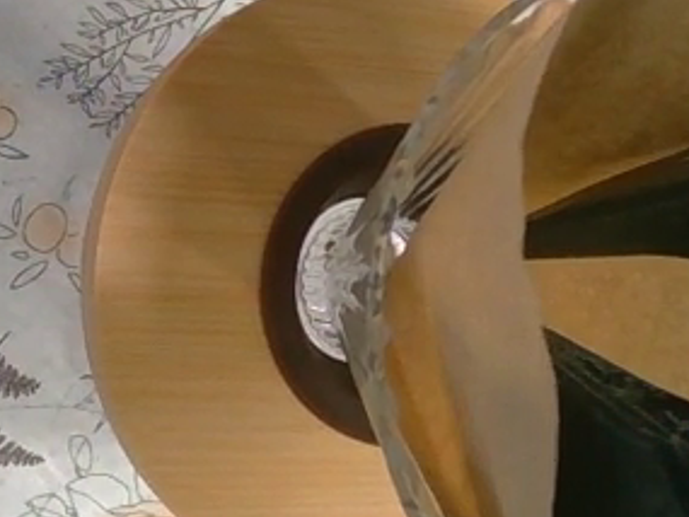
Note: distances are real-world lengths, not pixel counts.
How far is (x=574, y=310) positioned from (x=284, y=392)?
0.05m

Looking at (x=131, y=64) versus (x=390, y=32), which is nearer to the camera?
(x=390, y=32)

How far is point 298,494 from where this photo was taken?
0.19 metres

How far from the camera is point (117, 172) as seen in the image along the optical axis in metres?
0.17

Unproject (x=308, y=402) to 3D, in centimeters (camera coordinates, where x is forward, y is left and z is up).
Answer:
(19.2, 0.7, -2.6)

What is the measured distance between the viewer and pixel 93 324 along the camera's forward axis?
174mm

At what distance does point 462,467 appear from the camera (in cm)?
12.0

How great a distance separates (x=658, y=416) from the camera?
0.10 meters

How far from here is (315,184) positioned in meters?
0.19

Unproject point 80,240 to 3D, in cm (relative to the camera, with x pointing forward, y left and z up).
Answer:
(26.5, 6.9, 0.5)

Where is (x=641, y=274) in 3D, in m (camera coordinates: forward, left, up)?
(0.162, -0.043, -0.002)

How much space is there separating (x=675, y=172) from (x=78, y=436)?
0.587 feet

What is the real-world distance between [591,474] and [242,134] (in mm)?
96

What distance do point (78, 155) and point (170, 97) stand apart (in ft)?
0.31

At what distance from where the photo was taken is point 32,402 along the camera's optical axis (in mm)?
262

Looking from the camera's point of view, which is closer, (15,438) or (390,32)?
(390,32)

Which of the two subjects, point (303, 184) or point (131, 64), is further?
point (131, 64)

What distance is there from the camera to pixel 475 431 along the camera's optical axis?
117 mm

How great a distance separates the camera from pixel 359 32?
193mm

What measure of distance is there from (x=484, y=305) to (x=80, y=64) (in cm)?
17.9

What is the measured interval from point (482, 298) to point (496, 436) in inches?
0.57
